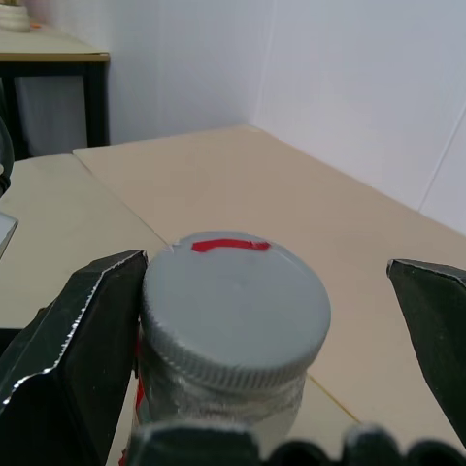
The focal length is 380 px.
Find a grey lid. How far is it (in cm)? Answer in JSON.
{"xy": [235, 317], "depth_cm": 7.8}
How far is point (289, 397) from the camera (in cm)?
7.4
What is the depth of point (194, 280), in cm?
7.9
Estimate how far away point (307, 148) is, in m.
0.74
